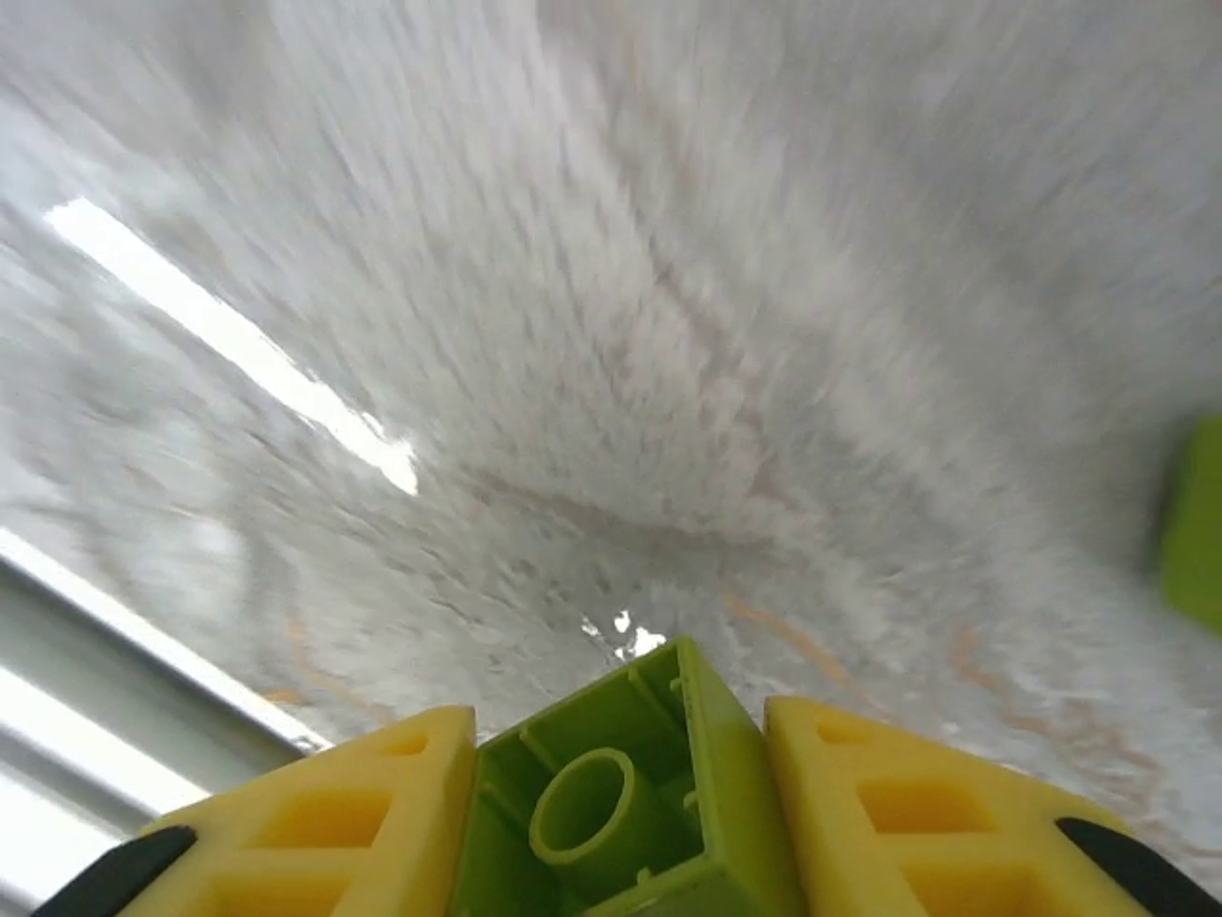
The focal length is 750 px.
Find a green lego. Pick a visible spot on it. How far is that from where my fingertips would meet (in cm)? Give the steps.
Where the fingertips would meet: at (622, 741), depth ≈ 9.3 cm
Green lego: at (1194, 526), depth ≈ 11.3 cm
Forward = object depth − fingertip depth = 11.3 − 9.3 = 2.0 cm
Right of the fingertips ≈ 8.8 cm
Down from the fingertips ≈ -2.5 cm
Distance = √(forward² + right² + down²) = √(2.0² + 8.8² + (-2.5)²) = 9.4 cm
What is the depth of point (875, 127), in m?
0.102
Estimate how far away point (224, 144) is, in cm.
9.9
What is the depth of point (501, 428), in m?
0.111
